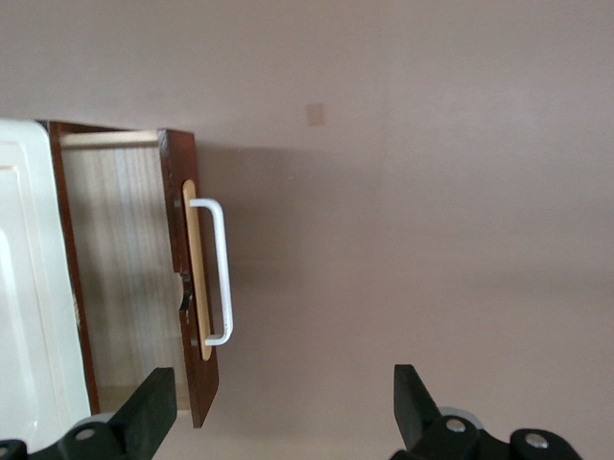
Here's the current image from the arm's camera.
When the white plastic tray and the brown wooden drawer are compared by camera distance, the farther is the brown wooden drawer.
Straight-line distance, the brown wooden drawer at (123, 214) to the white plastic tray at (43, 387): 7.0 in.
